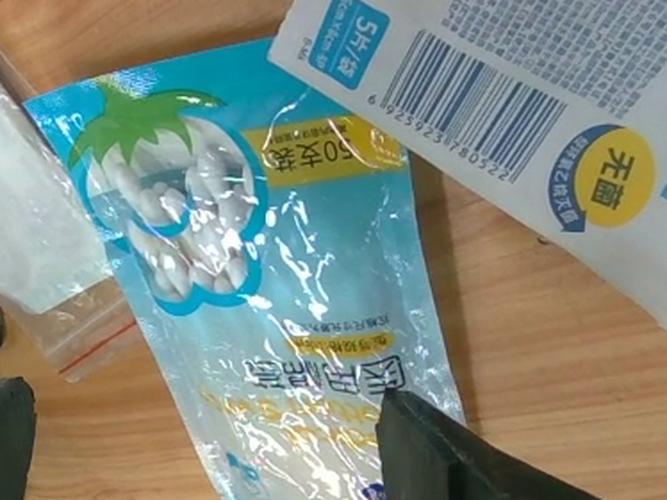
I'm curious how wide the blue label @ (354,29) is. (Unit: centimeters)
1.0 cm

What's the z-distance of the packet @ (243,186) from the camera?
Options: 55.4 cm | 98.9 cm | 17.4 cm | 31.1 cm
17.4 cm

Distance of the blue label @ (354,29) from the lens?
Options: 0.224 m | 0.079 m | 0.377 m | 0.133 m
0.133 m

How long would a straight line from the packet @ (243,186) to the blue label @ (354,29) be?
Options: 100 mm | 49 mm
49 mm

